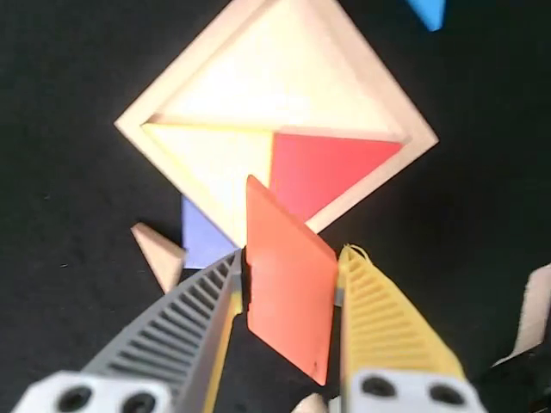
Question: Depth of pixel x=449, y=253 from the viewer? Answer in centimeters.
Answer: Approximately 23.6 centimeters.

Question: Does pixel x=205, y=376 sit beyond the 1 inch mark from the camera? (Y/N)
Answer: Y

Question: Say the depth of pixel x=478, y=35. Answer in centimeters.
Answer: Its depth is about 19.5 centimeters.

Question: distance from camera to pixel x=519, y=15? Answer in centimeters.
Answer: About 19.1 centimeters.

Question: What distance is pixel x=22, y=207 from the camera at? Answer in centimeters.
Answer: Around 23.2 centimeters.

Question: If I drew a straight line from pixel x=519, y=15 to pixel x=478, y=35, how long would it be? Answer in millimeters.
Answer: Straight line: 22 millimeters.

